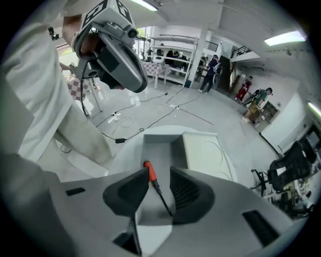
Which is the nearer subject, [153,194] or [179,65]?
[153,194]

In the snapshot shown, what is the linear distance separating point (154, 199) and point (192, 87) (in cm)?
348.4

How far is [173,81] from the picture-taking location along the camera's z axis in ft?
9.198

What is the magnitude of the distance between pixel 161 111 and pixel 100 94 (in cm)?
167.4

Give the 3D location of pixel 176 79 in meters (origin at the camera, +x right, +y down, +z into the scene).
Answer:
(0.578, -1.842, 2.448)

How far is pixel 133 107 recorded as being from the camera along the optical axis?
1380mm

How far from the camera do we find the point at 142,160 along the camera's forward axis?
0.212 metres

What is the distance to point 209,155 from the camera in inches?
7.67

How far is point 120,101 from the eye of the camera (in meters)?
1.442

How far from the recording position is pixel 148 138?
25.1cm

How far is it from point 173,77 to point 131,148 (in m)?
3.169

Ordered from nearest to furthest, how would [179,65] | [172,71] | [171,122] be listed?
[171,122]
[179,65]
[172,71]

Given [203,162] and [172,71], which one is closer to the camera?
[203,162]

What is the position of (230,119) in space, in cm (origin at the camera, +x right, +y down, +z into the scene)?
(207.5, -33.2, 176.6)

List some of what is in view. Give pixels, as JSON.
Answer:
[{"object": "screwdriver", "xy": [150, 175]}]

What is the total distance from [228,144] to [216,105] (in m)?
1.554

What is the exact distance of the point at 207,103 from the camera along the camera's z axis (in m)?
2.043

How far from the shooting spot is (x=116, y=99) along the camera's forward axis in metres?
1.484
